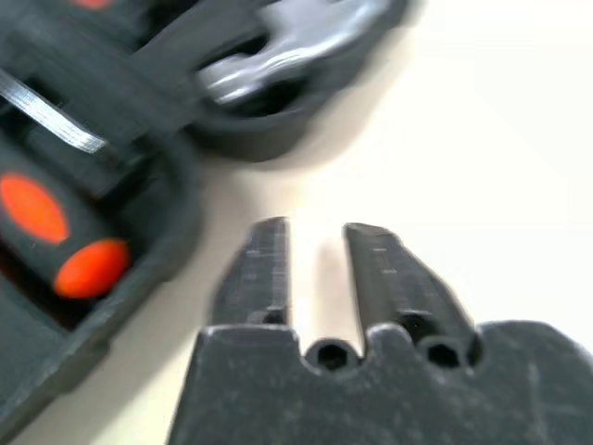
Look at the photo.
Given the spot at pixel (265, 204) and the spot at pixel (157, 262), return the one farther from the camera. spot at pixel (265, 204)
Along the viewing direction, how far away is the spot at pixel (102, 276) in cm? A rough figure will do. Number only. 12
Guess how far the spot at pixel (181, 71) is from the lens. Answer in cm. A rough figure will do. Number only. 14
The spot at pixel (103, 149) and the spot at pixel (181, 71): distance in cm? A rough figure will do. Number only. 4
